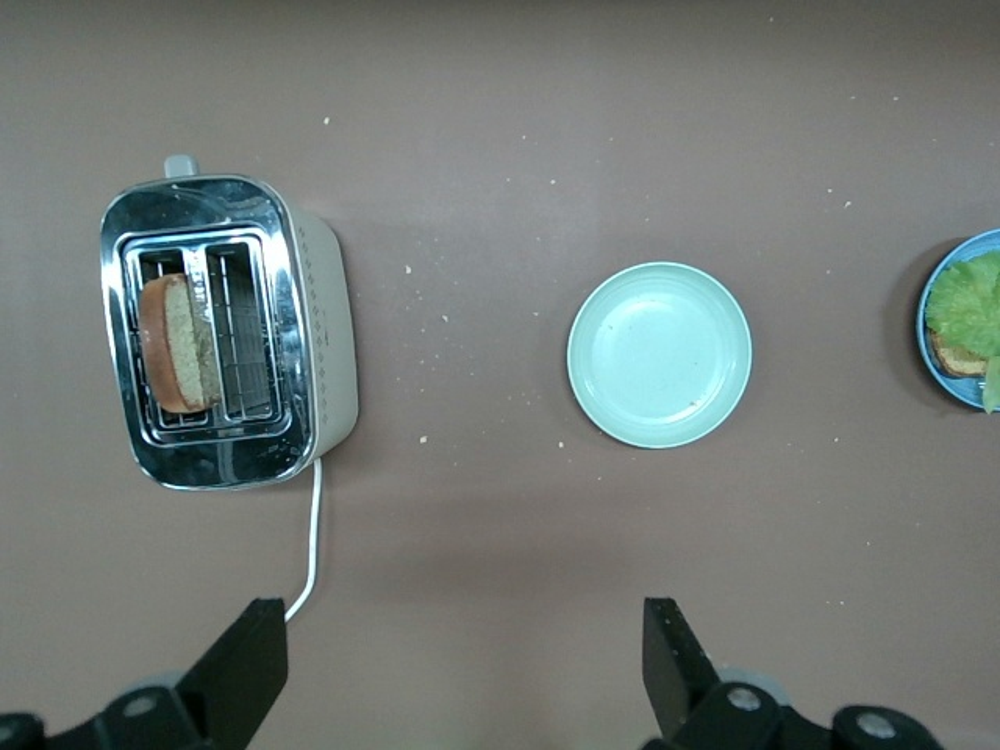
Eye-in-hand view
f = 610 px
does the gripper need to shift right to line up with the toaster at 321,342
No
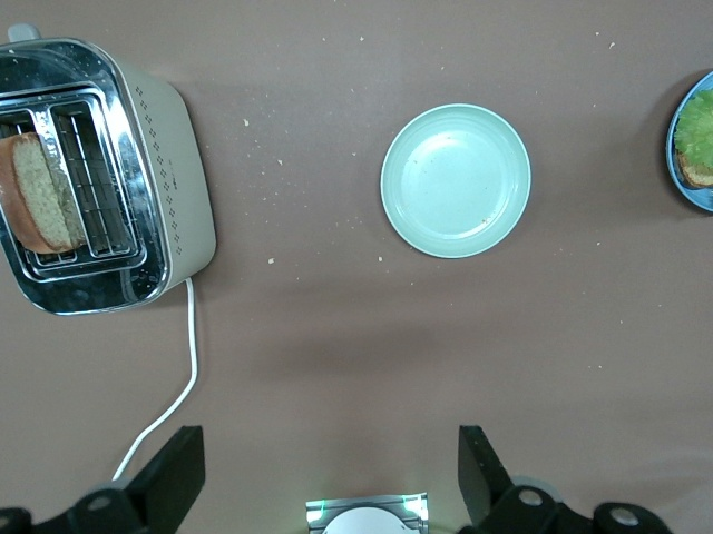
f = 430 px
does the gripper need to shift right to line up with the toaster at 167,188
No
